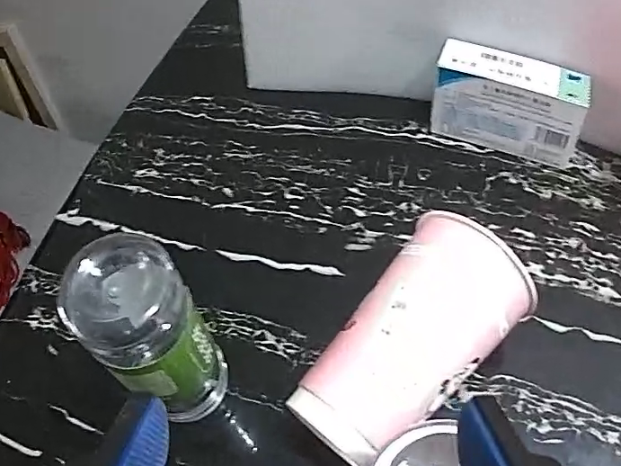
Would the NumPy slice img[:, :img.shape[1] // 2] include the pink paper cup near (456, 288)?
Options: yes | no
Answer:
no
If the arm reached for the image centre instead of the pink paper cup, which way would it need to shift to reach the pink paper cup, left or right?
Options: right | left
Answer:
right
